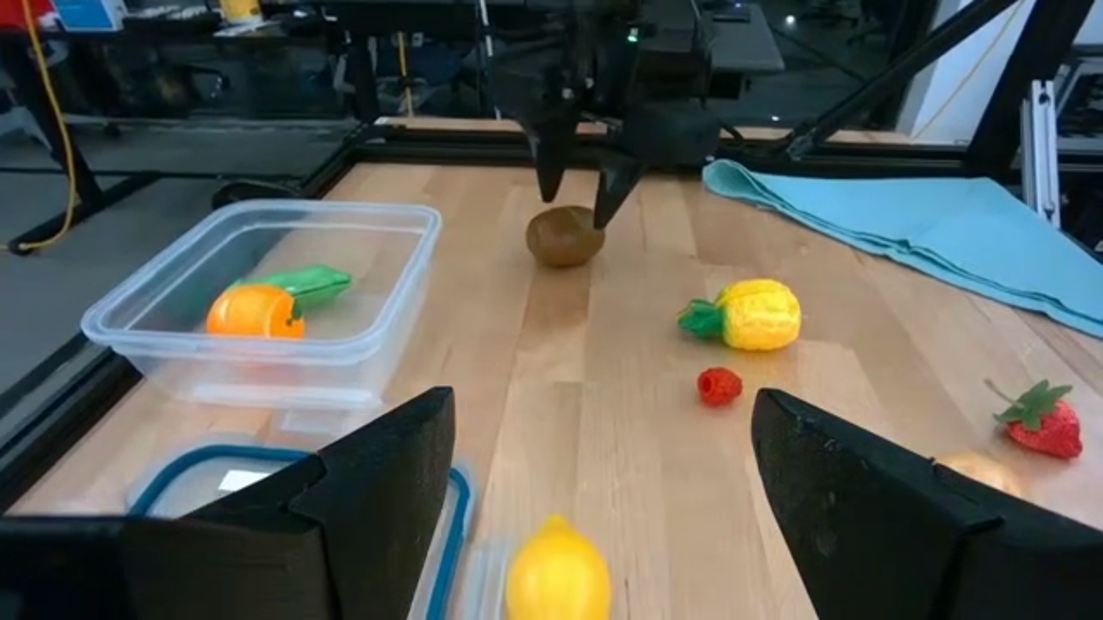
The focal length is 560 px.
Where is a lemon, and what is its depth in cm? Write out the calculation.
Position in the image: (557, 579)
Opposite edges: (510, 567), (607, 567)
Apparent size = 607 − 510 = 97 px
Actual size ≈ 3.8 cm
Depth = focal length × actual size / apparent size = 560 × 3.8 / 97 = 21.9 cm
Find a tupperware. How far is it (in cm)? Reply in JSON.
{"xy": [328, 371], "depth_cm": 30.8}
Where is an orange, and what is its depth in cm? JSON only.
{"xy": [254, 310], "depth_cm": 33.9}
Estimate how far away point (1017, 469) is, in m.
0.302
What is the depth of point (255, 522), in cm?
5.8
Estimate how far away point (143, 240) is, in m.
2.175
